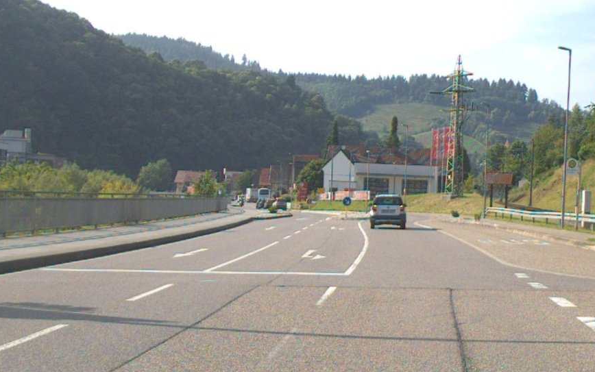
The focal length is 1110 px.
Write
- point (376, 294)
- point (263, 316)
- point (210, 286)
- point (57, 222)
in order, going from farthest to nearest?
1. point (57, 222)
2. point (210, 286)
3. point (376, 294)
4. point (263, 316)

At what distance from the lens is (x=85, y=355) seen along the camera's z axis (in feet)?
35.2

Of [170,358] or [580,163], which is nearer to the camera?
[170,358]

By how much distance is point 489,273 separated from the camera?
74.3 feet

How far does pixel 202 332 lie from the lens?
41.0 feet

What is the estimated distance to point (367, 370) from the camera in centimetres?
979

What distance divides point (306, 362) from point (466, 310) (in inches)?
205

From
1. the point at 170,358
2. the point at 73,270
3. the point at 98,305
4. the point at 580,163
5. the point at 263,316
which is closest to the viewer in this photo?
the point at 170,358

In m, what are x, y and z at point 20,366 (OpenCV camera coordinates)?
(-2.41, 1.51, 10.09)

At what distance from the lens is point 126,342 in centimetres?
1173

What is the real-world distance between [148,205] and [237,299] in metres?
33.5

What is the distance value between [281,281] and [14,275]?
17.0 feet

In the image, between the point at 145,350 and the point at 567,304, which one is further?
the point at 567,304

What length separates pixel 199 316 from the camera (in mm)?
14207

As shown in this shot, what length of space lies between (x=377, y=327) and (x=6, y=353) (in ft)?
14.0

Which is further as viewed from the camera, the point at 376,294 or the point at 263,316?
the point at 376,294

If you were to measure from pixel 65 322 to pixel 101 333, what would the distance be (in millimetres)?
1274

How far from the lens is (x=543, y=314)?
1450 cm

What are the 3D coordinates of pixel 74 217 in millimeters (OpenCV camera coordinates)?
(-7221, 993, 37358)

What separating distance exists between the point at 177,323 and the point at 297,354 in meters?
2.88

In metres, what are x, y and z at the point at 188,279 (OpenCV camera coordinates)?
(-1.93, 1.60, 20.12)

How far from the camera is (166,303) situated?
1586cm

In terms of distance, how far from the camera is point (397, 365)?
1026 cm
